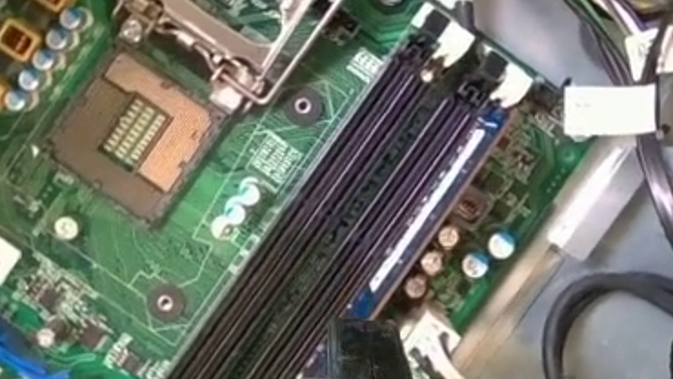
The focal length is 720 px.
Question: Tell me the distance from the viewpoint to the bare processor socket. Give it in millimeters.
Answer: 221 millimeters

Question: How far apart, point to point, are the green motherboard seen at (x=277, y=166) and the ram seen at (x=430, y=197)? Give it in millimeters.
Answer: 48 millimeters

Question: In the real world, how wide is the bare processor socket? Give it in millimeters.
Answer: 39 millimeters

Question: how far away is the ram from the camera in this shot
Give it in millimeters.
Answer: 210 millimeters

